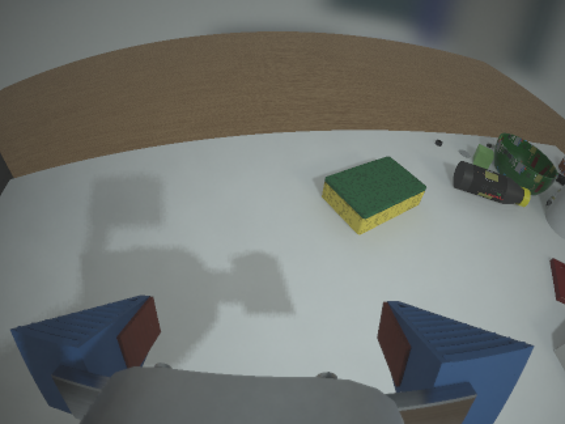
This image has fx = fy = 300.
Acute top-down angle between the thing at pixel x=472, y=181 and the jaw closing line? 14°
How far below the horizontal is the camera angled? 45°
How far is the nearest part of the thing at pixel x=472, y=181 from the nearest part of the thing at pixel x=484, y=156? 59 millimetres
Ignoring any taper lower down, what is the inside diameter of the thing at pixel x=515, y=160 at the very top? 130 millimetres
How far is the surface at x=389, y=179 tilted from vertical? 90°
